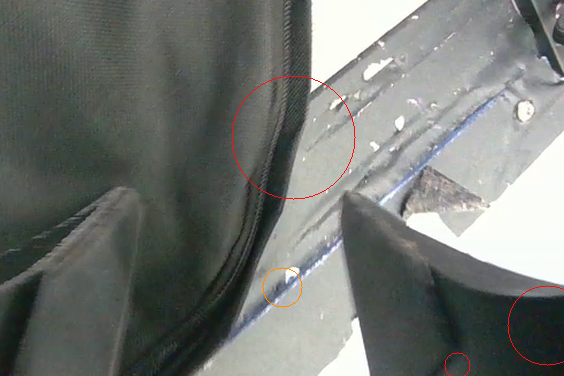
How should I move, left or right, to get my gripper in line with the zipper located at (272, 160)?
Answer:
right
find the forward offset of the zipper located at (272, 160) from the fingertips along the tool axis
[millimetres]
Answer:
37
